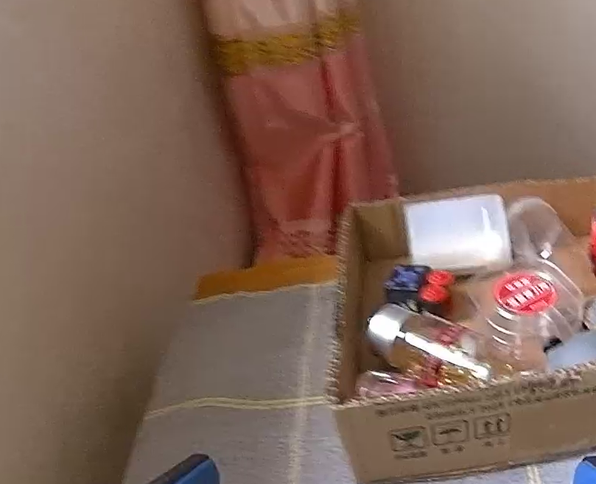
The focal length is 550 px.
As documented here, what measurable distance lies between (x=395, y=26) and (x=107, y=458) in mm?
940

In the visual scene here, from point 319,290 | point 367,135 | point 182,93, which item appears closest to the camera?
point 319,290

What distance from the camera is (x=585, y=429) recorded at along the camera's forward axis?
27.8cm

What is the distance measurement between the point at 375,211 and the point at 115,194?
0.27 meters

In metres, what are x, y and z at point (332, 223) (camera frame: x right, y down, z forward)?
(0.055, -0.030, 0.886)

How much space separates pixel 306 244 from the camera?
87.5 centimetres

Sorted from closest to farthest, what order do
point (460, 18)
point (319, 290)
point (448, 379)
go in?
1. point (448, 379)
2. point (319, 290)
3. point (460, 18)

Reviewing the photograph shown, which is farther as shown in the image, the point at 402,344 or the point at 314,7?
the point at 314,7

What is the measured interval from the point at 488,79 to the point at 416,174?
10.45 inches

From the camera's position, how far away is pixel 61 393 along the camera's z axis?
0.42 meters

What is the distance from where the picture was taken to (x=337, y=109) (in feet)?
2.75

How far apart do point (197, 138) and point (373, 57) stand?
0.48m

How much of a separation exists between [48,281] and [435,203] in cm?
33.4

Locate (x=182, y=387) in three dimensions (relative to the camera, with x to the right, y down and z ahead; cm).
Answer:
(-9.8, 11.6, 43.8)

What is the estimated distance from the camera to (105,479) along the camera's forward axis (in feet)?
1.46

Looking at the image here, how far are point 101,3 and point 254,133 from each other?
377mm

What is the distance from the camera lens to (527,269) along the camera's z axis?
37.1 centimetres

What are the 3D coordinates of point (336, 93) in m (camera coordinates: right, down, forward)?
(0.052, -0.228, 0.824)

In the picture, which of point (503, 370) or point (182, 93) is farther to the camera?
point (182, 93)

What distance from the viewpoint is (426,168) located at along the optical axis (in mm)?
1190

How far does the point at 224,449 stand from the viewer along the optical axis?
1.211 ft

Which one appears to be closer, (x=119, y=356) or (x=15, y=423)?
(x=15, y=423)

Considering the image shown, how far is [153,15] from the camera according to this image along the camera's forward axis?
66.1 centimetres
